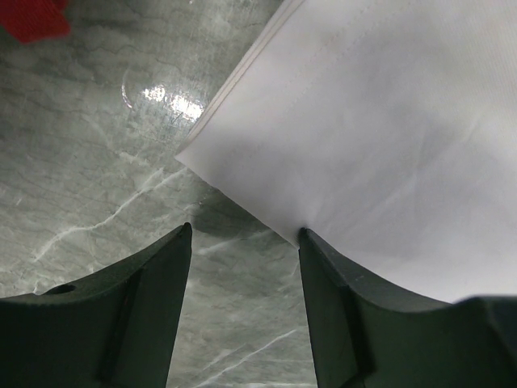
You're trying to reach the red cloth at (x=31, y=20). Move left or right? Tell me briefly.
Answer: The red cloth? left.
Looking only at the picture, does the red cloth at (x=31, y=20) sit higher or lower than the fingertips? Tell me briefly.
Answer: The red cloth at (x=31, y=20) is higher in the picture.
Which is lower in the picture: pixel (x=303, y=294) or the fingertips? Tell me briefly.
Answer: In the picture, pixel (x=303, y=294) appears lower than the fingertips.
